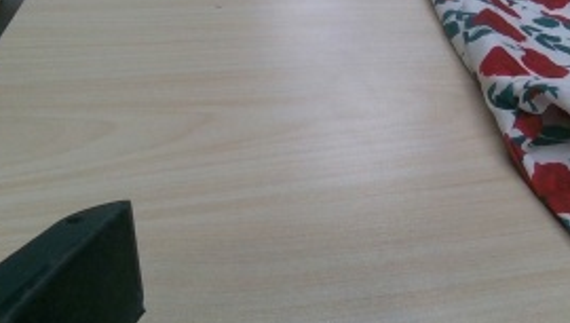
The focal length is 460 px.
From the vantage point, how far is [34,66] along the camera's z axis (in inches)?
9.80

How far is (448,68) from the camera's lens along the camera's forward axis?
9.95 inches

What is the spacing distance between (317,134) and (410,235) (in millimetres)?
67

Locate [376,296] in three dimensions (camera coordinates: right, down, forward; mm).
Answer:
(29, 43, 140)

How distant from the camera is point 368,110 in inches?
8.67

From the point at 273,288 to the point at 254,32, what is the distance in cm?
18.3

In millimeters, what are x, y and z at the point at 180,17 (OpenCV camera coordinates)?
(-65, -90, 298)

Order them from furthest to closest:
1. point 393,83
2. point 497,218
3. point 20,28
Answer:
point 20,28
point 393,83
point 497,218

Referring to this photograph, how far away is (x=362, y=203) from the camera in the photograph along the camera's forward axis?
172mm

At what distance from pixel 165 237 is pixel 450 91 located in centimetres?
15.9

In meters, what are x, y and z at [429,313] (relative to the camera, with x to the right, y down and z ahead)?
(0.044, 0.047, 0.135)

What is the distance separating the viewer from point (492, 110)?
20.2cm

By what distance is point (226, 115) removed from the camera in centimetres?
21.6

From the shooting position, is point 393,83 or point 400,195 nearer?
point 400,195

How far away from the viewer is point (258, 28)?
0.287 m

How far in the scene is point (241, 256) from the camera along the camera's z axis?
0.502ft

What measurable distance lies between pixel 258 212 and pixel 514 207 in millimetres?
98

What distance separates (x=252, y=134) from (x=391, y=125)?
0.210 feet

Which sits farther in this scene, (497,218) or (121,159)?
(121,159)

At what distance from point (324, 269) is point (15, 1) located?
1999 millimetres

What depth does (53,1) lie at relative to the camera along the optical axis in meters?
0.315

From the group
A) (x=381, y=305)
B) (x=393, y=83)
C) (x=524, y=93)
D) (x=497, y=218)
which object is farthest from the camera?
(x=393, y=83)

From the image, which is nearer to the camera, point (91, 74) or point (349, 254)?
point (349, 254)
